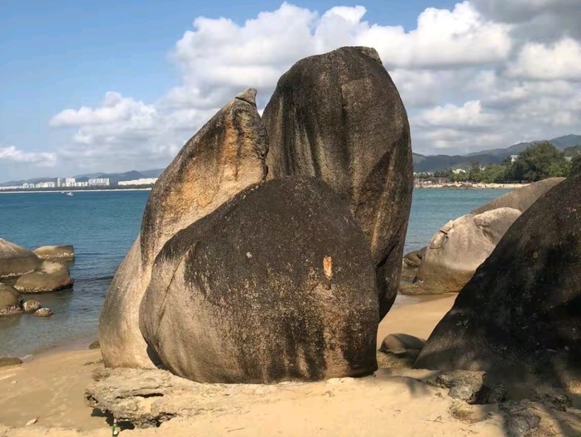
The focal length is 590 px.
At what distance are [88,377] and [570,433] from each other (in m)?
7.10

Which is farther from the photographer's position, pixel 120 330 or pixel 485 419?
pixel 120 330

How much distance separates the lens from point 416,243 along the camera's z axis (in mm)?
30172

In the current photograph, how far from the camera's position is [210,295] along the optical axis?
6023 millimetres

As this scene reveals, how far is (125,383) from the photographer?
21.1 feet

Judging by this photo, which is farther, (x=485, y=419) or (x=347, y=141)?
(x=347, y=141)

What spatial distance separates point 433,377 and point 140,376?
126 inches

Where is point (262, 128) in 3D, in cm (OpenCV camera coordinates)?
(-36, -116, 757)

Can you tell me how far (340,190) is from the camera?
7219 millimetres

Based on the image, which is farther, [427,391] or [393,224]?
[393,224]

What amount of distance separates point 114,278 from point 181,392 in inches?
104

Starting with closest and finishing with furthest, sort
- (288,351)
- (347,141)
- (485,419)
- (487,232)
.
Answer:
(485,419)
(288,351)
(347,141)
(487,232)

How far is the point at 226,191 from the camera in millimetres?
7648

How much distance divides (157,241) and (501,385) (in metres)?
4.42

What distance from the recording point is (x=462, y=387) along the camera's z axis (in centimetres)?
555

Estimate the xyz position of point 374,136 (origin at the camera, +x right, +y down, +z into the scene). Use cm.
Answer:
(102, -99, 712)

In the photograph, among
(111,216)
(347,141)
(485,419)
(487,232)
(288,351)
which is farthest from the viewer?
(111,216)

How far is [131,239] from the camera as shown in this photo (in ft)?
130

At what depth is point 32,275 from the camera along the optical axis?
20.6 metres

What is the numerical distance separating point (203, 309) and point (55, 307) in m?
13.2

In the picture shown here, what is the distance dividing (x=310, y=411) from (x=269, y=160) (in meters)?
3.56

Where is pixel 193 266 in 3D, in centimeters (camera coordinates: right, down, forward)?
(-102, 50, 618)

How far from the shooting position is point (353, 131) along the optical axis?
7066 millimetres
